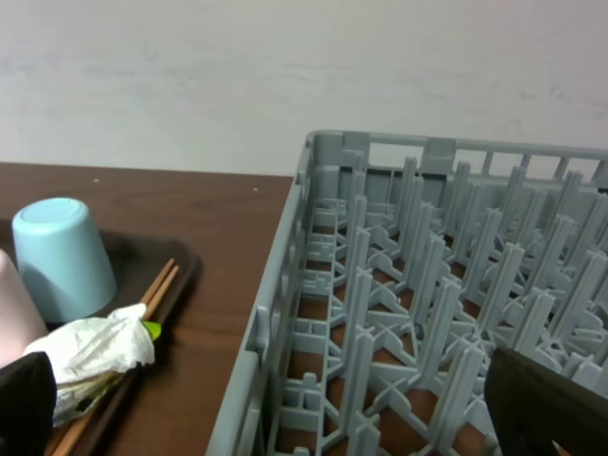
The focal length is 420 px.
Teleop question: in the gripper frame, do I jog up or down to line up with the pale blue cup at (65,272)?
The gripper should go down.
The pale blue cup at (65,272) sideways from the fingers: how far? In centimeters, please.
It's 16.0 centimeters to the left.
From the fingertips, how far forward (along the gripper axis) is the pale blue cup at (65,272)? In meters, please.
0.209 meters forward.
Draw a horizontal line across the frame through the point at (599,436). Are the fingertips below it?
No.
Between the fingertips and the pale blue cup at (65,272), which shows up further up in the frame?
The pale blue cup at (65,272) is further up in the frame.
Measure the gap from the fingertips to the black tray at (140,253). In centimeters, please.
35.9 centimeters.
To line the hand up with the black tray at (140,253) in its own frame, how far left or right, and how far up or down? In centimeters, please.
It's 13.5 centimeters to the left and 12.7 centimeters down in the gripper's frame.
